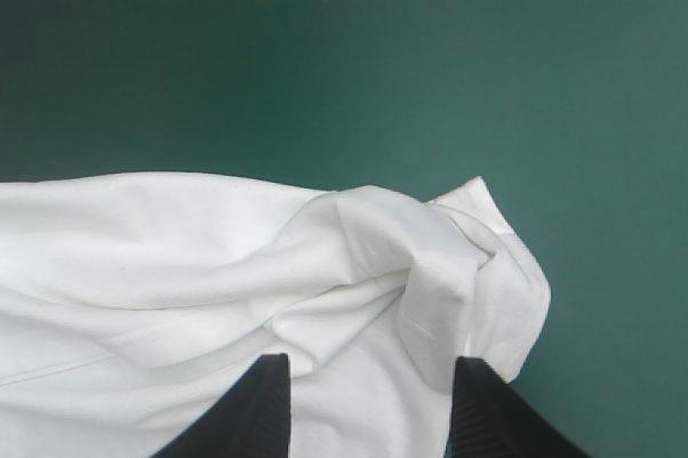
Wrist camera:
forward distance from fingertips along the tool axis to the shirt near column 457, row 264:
98 millimetres
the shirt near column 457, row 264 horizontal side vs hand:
Right
